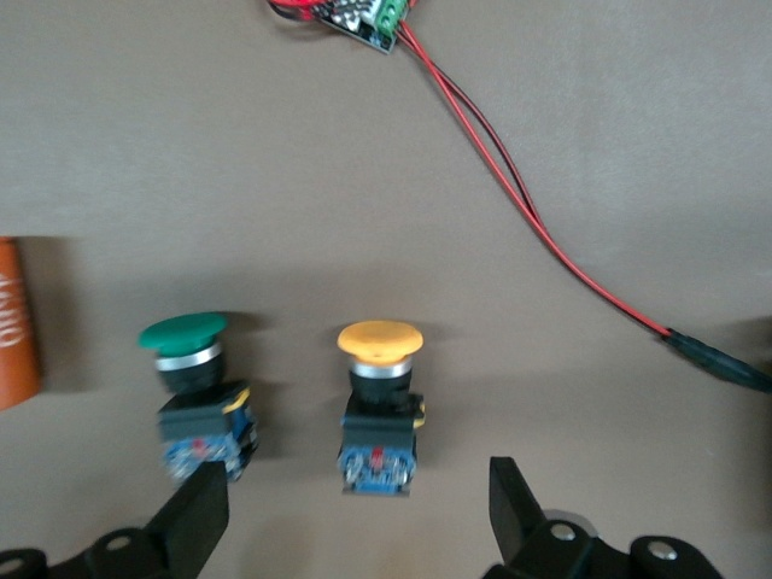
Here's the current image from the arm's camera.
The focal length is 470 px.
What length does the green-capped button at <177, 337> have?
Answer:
3.7 cm end to end.
